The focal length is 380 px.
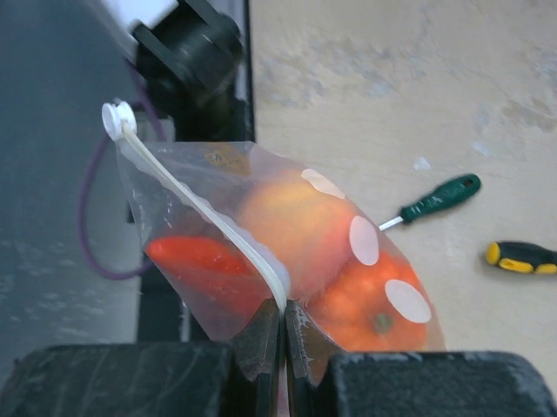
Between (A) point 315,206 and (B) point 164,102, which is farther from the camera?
(B) point 164,102

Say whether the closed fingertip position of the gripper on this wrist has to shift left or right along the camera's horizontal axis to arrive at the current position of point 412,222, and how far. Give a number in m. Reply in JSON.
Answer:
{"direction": "right", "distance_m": 0.136}

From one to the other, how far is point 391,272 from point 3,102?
1.649ft

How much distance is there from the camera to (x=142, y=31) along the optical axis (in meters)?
0.295

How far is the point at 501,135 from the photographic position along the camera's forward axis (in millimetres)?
417

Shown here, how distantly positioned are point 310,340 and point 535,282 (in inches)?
14.11

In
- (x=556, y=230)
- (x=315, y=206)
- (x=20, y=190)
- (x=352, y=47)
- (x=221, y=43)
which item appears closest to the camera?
(x=315, y=206)

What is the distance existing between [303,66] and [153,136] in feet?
0.658

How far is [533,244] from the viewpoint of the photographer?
0.344 metres

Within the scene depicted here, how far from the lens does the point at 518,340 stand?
0.337 meters

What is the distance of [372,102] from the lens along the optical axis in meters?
0.443

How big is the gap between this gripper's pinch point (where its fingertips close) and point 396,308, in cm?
7.7

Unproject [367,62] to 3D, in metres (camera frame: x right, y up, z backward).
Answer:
(0.111, 0.181, -0.466)

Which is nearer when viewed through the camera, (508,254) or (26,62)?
(508,254)

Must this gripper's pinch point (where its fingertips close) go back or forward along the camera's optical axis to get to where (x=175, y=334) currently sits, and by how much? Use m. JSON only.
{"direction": "forward", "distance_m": 0.207}

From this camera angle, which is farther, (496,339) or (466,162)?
(466,162)

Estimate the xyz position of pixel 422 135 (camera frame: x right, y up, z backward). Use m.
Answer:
(0.163, 0.082, -0.423)

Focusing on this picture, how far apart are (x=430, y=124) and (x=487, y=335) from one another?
0.232 m

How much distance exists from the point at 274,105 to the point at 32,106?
293mm

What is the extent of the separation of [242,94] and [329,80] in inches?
4.21

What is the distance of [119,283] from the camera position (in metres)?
0.375

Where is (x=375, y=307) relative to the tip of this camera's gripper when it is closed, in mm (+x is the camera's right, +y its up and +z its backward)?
(47, -12, -43)

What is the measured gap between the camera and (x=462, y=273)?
0.363 metres

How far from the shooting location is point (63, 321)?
364 millimetres

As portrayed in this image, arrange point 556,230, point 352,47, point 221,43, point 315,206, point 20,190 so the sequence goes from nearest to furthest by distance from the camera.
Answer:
point 315,206 < point 221,43 < point 556,230 < point 20,190 < point 352,47

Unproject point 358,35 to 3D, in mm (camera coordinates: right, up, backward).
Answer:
(103, 223, -484)

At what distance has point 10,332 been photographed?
1.192 feet
